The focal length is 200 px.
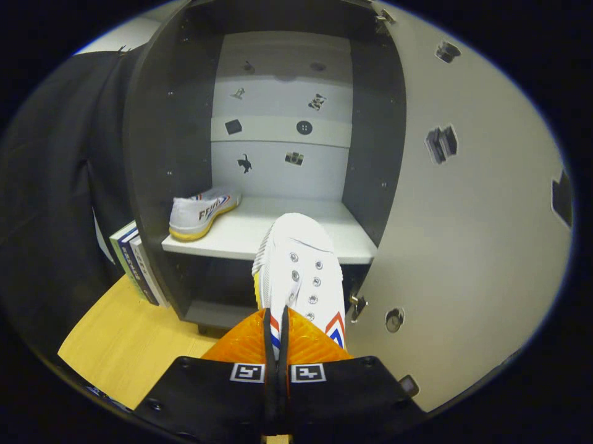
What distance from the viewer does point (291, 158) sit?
1.518ft

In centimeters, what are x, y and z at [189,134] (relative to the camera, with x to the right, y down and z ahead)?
(-20.2, -19.8, 31.8)

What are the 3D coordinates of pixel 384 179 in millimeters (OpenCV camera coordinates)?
(137, -77, 287)

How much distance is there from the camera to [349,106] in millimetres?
393

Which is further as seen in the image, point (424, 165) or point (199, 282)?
point (199, 282)

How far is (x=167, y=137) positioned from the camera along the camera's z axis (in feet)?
0.81

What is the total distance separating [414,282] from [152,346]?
56.7cm

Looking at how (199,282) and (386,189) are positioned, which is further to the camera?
(199,282)

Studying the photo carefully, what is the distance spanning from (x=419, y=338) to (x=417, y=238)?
0.386 ft

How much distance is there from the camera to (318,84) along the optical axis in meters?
0.37

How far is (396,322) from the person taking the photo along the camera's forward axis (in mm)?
186

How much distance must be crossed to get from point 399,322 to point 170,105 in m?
0.47

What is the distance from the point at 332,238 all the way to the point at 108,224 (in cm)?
94.3

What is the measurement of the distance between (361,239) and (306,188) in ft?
0.75

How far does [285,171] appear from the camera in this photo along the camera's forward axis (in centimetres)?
47.8

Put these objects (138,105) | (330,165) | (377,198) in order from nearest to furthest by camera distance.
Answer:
1. (138,105)
2. (377,198)
3. (330,165)

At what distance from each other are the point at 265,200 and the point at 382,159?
297mm

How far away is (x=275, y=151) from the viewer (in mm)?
453

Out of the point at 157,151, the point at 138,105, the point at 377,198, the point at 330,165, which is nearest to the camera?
the point at 138,105

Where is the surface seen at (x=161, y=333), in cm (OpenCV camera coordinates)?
(-34.2, 33.0, 35.7)

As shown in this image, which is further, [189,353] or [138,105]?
[189,353]

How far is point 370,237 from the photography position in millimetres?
335

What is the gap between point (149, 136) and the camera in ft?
0.66
